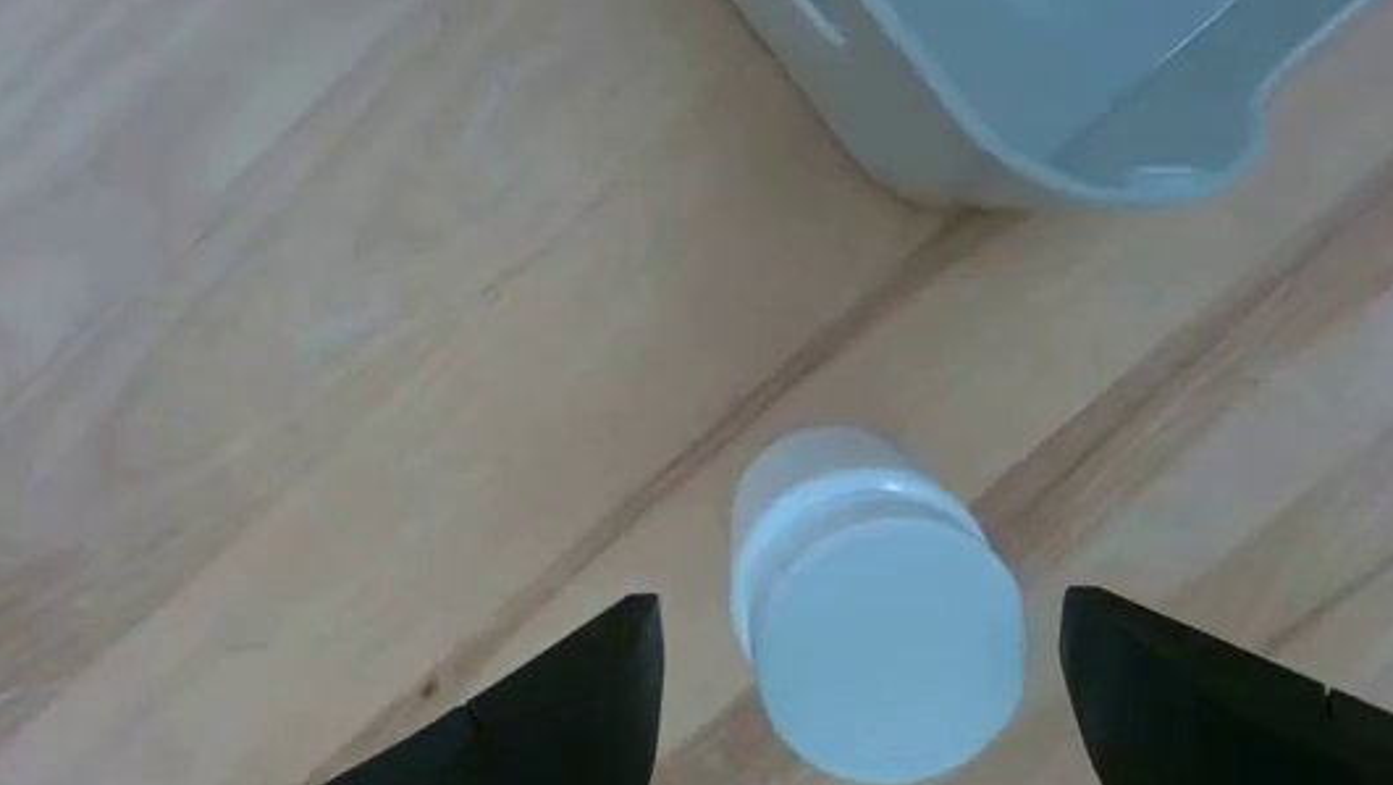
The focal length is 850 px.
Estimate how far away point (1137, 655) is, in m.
0.087
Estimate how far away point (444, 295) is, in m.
0.164
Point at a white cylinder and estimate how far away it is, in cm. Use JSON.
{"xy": [872, 586], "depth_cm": 10.5}
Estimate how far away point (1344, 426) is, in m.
0.180
